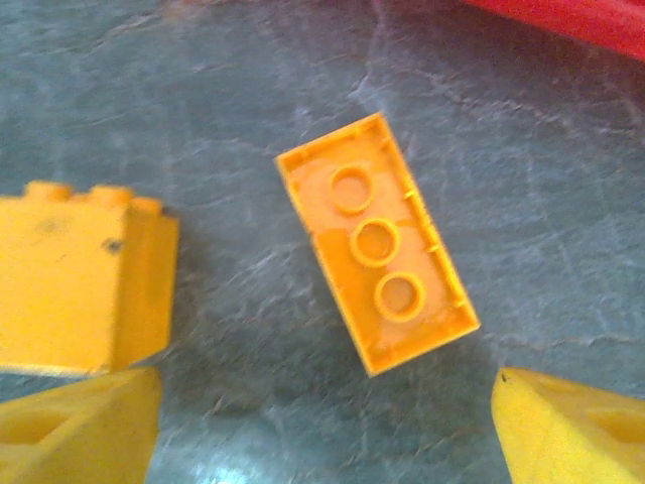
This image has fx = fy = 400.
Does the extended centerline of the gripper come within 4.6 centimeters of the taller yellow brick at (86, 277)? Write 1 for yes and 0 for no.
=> 0
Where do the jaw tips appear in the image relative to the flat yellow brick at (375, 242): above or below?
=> below
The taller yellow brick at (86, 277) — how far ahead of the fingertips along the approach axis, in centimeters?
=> about 0.6 centimeters
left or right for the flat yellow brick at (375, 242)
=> right
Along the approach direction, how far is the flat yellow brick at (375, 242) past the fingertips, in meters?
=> about 0.027 meters
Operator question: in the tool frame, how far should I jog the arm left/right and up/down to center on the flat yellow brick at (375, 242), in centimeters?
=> 1.3 centimeters right, 2.5 centimeters up
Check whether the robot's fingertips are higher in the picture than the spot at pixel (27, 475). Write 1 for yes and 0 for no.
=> 1
